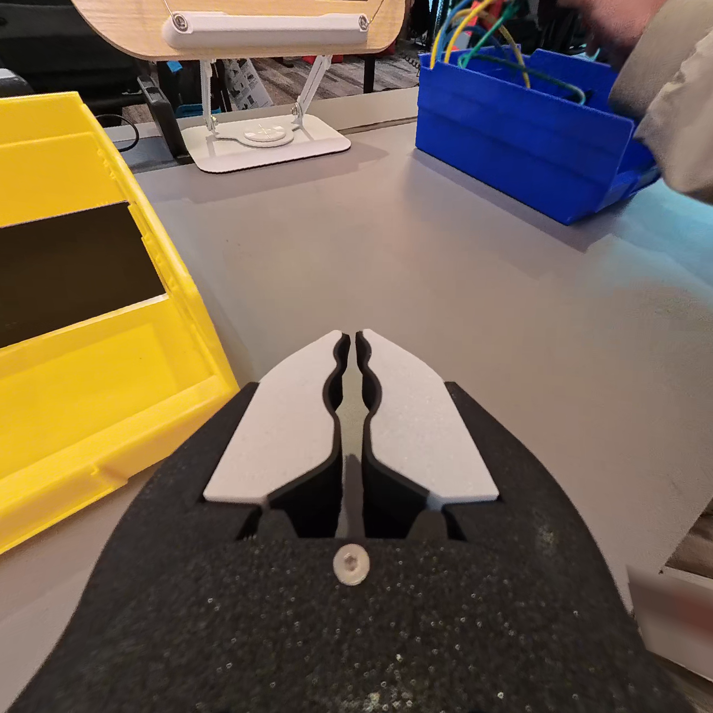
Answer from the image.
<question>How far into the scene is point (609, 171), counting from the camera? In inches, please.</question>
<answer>11.3in</answer>
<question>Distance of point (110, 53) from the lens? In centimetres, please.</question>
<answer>117.2cm</answer>
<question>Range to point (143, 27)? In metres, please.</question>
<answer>0.270m</answer>
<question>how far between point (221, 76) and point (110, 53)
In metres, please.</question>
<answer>0.724m</answer>
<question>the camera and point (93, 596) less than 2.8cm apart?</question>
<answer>No</answer>
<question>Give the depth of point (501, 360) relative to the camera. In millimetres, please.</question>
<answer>228mm</answer>
